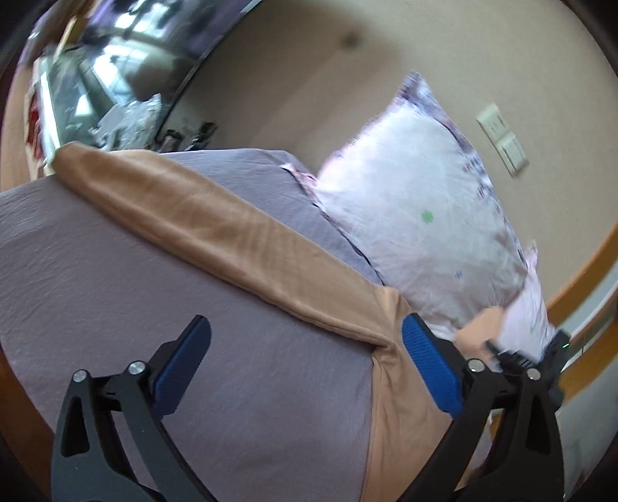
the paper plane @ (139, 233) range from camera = not in the image
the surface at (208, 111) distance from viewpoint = 0.589 m
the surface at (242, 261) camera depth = 0.187 m
